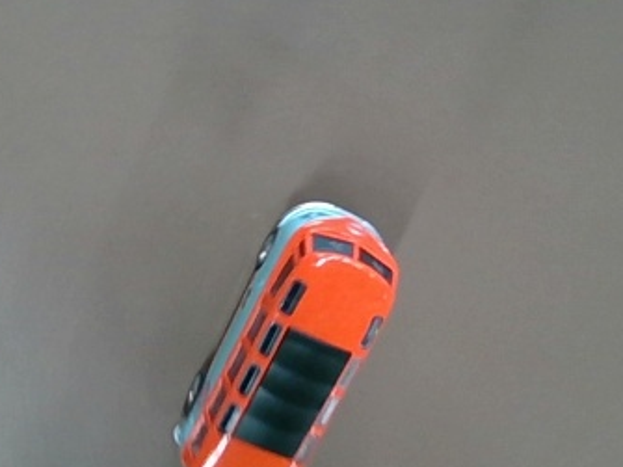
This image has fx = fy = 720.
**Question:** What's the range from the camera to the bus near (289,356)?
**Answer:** 27cm

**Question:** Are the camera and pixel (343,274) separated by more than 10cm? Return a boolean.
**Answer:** true

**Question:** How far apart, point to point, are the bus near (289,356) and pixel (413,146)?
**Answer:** 11cm

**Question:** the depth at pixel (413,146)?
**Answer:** 31cm

